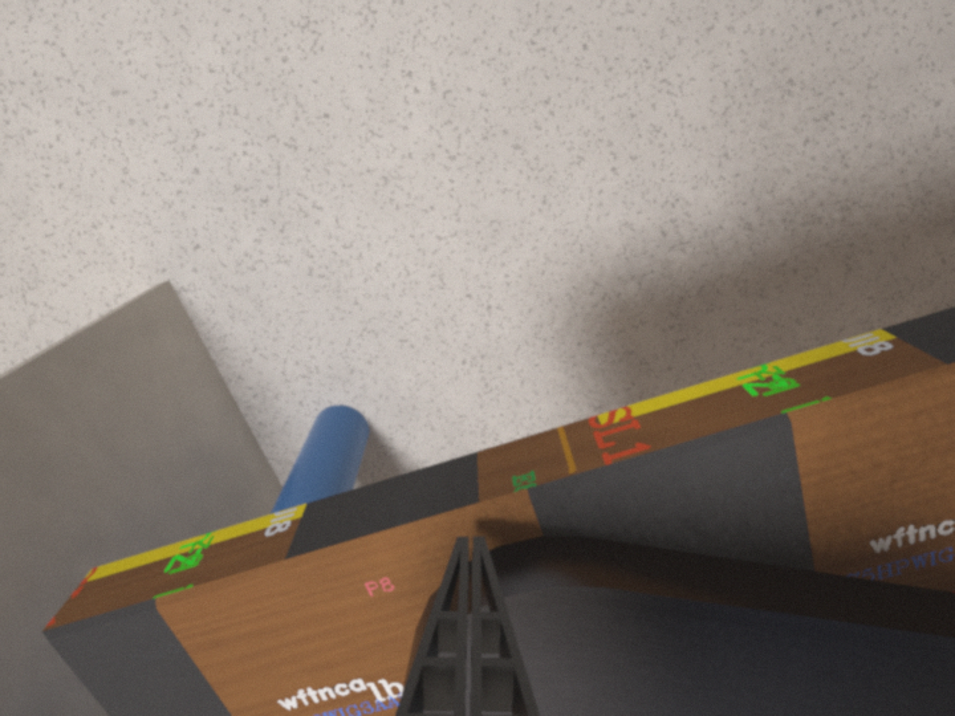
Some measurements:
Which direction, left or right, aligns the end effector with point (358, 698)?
Left.
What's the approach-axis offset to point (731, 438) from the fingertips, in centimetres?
Around 1.1 centimetres.
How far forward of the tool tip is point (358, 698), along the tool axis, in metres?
Around 0.009 metres.
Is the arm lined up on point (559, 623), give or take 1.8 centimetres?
No.
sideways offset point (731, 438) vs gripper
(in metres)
0.066 metres to the right.
